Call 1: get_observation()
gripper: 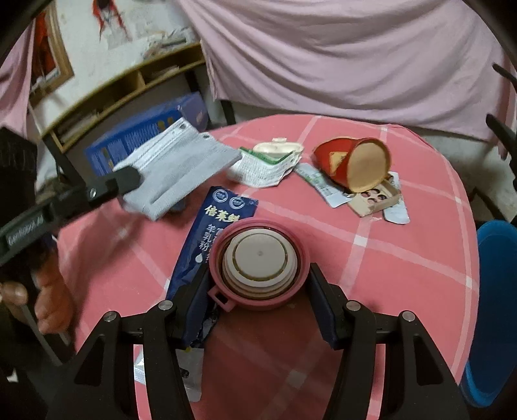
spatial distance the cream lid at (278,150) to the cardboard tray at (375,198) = 11.6 cm.
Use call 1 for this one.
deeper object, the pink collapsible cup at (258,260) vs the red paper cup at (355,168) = The red paper cup.
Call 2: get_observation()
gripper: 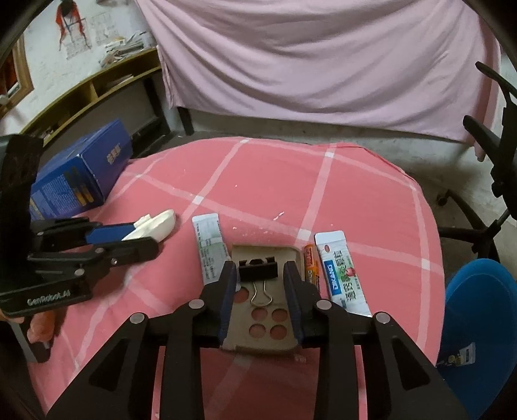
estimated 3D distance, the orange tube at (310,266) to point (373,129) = 93.9 cm.
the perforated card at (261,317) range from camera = 10.4 cm.
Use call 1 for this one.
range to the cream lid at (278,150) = 21.2 cm.
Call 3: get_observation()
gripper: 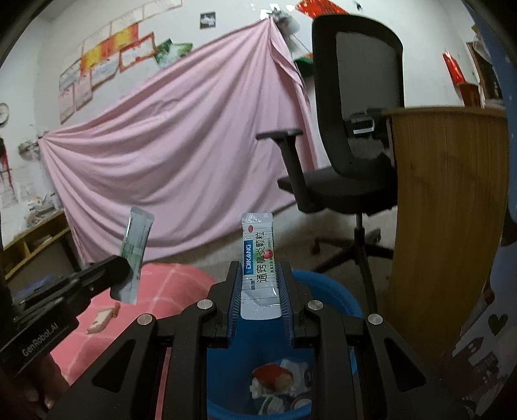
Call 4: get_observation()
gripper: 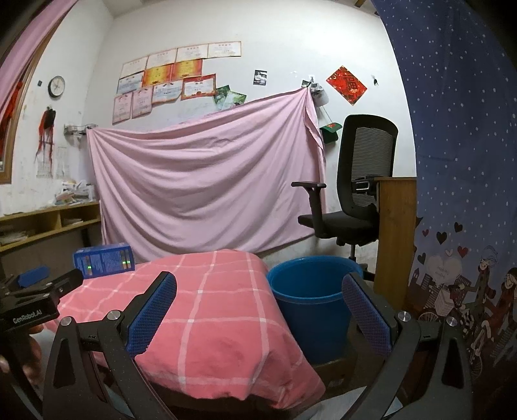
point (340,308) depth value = 37.6 cm.
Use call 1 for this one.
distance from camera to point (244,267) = 9.8 cm.
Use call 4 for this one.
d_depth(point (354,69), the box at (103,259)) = 90.9 cm.
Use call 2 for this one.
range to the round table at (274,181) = 18.3 cm.
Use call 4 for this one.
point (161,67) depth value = 116.8 cm.
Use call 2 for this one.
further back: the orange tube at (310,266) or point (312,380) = The orange tube at (310,266).
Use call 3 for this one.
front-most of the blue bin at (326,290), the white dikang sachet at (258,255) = The white dikang sachet.
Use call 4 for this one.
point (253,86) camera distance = 127.1 cm.
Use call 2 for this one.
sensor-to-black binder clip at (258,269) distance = 12.0 cm.
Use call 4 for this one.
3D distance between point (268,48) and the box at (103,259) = 181.0 cm.
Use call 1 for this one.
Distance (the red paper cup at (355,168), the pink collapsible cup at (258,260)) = 10.4 cm.
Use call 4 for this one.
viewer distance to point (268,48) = 123.4 cm.
